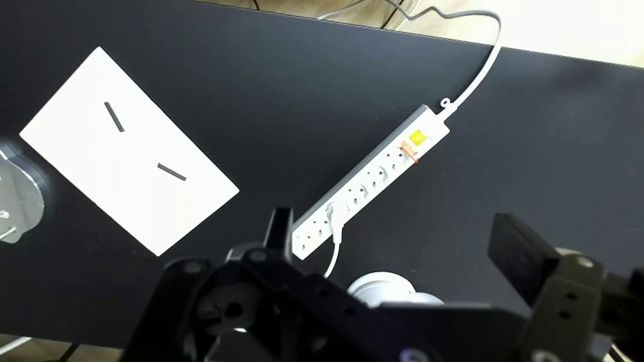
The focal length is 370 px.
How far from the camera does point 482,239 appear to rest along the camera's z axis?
0.655 meters

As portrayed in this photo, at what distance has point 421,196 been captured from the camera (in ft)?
2.055

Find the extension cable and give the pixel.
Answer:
[370,182]

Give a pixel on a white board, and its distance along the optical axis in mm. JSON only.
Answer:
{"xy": [130, 150], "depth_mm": 607}

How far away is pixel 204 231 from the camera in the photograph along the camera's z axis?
26.21 inches

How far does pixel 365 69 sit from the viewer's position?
21.63 inches

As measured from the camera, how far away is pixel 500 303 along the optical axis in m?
0.708

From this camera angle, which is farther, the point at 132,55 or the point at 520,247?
the point at 132,55

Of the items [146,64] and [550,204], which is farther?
[550,204]

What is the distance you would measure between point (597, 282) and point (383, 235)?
1.829 feet

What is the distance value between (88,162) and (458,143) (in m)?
0.610

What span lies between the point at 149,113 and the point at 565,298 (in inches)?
24.04

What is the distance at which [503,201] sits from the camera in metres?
0.626

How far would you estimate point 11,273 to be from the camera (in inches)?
28.04

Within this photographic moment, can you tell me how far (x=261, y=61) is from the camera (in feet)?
1.805

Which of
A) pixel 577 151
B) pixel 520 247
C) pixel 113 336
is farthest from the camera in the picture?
pixel 113 336

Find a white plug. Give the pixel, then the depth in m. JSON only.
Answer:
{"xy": [338, 217], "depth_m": 0.590}

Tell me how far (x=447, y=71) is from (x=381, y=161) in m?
0.164

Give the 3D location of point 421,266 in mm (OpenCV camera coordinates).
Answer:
(180, 155, 681)

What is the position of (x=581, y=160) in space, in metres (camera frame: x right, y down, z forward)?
(0.416, -0.036, 0.596)
